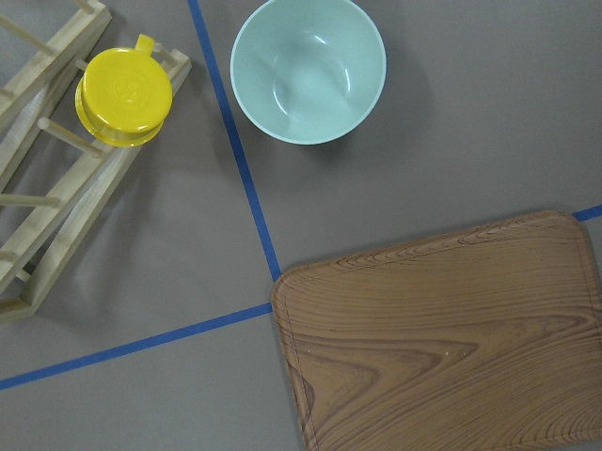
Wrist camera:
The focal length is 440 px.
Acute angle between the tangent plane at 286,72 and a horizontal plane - 13°
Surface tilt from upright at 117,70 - 62°
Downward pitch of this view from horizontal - 86°
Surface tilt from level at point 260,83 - 58°
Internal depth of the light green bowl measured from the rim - 5 centimeters
